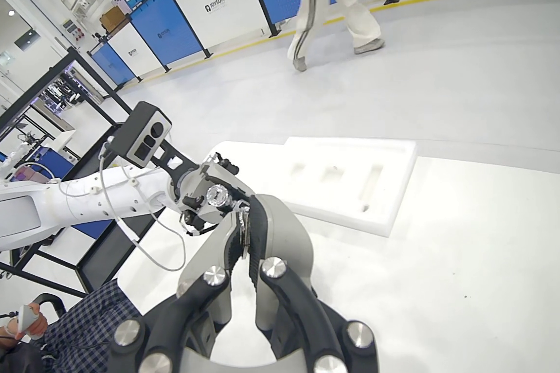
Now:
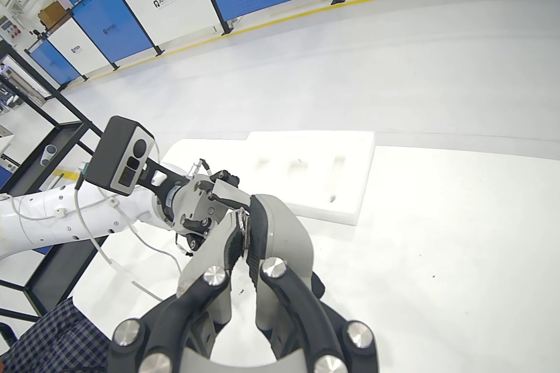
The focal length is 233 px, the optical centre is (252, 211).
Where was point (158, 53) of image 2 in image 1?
[207, 56]
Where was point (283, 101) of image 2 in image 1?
[326, 105]
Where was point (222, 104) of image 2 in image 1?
[264, 106]
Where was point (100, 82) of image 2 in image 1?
[152, 83]
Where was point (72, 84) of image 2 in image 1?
[128, 85]
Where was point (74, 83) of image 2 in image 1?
[129, 84]
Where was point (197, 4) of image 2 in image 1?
[246, 7]
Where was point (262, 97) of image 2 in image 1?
[305, 100]
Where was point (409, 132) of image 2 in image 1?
[460, 141]
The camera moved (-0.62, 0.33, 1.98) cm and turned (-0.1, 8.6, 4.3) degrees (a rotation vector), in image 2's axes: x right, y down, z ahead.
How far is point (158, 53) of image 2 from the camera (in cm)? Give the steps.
In image 1: (207, 56)
Lens distortion: too large to triangulate
Depth by eye ≈ 347.7 cm
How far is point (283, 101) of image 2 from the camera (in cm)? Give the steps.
In image 1: (326, 105)
Lens distortion: small
Without the rotation = (326, 105) rotated by (0.1, -8.6, -4.3) degrees = (281, 104)
Shift in y = 104 - 101 = 3 px, too small to triangulate
Depth by eye ≈ 169.3 cm
